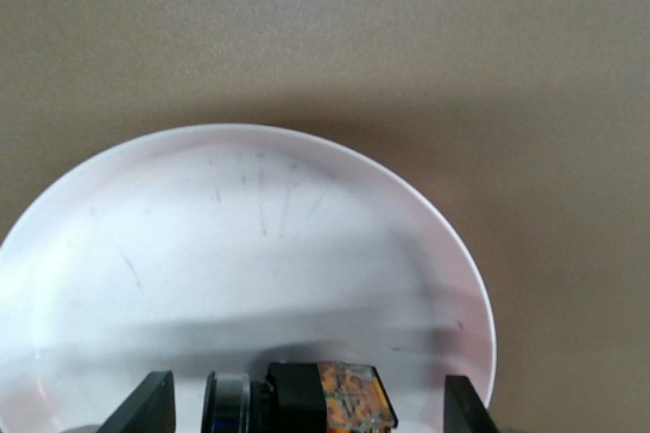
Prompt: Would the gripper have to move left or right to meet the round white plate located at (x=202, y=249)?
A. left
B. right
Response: A

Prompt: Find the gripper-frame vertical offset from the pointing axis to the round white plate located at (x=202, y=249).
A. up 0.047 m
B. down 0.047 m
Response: A

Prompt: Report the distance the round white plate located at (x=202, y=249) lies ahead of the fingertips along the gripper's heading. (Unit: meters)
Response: 0.012 m

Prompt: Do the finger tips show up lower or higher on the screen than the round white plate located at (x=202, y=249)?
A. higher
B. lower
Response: B

